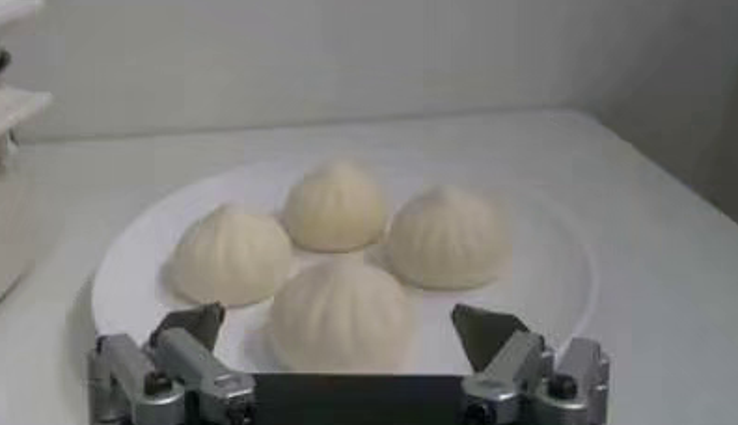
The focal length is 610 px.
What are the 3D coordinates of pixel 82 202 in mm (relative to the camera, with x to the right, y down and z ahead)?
(-256, -9, 522)

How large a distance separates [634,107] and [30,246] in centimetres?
64.5

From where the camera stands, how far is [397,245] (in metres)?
0.418

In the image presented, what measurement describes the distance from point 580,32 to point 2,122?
575 millimetres

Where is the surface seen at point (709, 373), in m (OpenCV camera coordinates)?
(0.189, 0.089, 0.366)

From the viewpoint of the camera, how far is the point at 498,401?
15.0cm

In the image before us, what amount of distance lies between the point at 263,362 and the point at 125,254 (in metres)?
0.126

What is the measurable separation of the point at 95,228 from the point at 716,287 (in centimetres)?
46.3

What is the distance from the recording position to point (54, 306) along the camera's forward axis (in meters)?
0.388

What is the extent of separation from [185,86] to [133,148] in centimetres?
8.8

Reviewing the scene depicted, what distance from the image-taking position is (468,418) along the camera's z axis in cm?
15.4

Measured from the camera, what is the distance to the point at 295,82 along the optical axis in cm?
65.7

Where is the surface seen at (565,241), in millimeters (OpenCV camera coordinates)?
(132, 19, 432)

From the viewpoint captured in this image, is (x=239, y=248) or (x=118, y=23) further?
(x=118, y=23)

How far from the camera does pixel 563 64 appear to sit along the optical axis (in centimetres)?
68.8

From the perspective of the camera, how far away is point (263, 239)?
0.392 meters

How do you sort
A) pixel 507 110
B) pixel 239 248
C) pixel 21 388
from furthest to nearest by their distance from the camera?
pixel 507 110, pixel 239 248, pixel 21 388

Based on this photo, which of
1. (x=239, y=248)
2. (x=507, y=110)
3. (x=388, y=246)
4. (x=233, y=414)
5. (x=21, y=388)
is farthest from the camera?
(x=507, y=110)

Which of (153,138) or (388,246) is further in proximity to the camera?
(153,138)

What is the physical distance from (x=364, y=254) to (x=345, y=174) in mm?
61

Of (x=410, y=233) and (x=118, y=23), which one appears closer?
(x=410, y=233)

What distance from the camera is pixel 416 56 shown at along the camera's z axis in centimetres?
66.1

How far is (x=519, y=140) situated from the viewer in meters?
0.684
